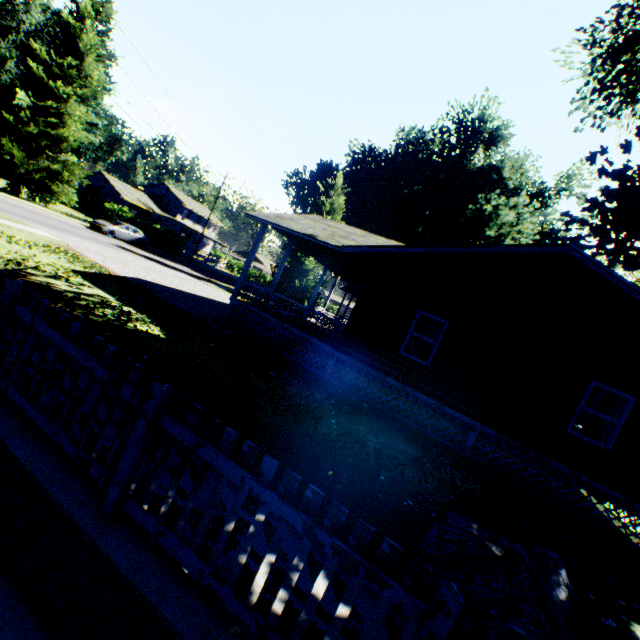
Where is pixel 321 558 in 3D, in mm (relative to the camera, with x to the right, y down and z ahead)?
(10, 1613, 2164)

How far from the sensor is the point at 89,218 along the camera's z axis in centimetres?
4069

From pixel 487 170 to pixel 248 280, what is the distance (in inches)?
1874

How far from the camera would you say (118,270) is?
47.7ft

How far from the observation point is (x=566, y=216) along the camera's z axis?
1411 cm

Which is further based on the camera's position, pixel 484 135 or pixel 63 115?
pixel 484 135

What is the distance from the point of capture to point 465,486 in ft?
23.9

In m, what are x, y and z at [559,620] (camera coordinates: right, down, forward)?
(3.25, 4.07, 4.34)

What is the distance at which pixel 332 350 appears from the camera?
37.4ft

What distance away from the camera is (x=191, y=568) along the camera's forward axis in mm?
2461

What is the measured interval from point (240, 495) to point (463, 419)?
7353mm

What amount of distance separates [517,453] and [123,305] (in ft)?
40.7

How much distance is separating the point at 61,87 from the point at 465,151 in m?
48.0

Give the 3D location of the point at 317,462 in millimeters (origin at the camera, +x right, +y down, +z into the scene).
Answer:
(-45, 2552, 5730)

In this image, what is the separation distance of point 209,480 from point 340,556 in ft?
3.72

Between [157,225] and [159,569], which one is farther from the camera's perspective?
[157,225]

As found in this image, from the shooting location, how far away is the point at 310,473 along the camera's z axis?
5633mm

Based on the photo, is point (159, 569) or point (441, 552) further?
point (441, 552)

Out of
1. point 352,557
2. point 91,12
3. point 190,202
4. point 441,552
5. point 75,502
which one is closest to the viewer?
point 352,557

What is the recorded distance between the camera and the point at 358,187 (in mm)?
44812

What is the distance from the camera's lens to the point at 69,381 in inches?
126

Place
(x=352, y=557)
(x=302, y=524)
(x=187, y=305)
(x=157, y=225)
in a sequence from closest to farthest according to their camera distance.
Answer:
(x=352, y=557) < (x=302, y=524) < (x=187, y=305) < (x=157, y=225)

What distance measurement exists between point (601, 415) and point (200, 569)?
420 inches
